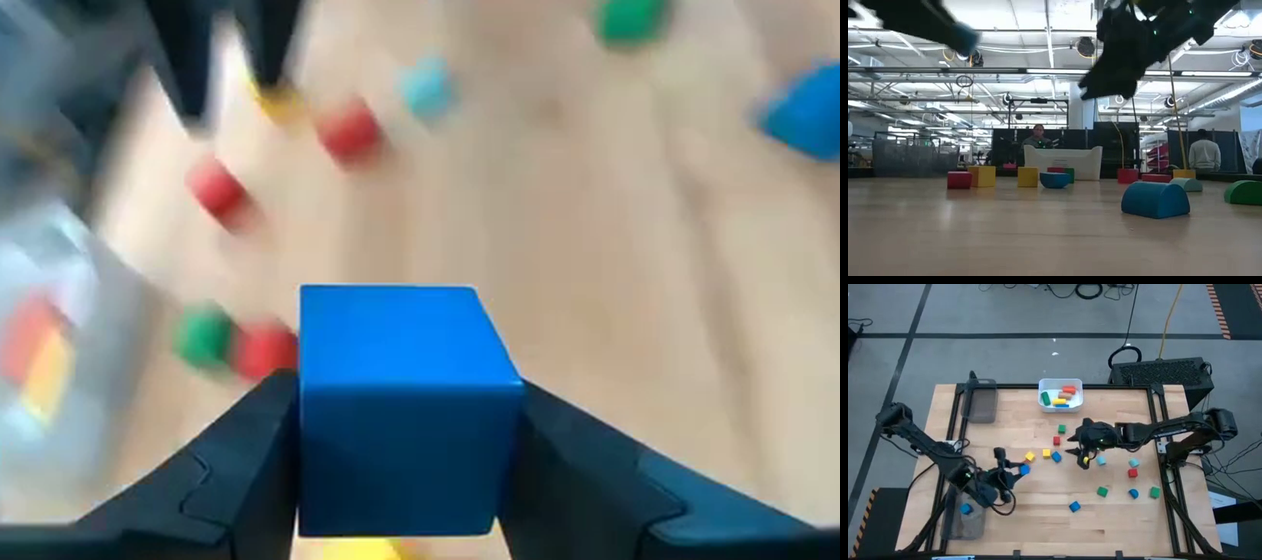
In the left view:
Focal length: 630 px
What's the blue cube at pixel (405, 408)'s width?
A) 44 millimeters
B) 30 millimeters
B) 30 millimeters
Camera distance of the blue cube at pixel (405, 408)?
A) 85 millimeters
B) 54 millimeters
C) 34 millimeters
A) 85 millimeters
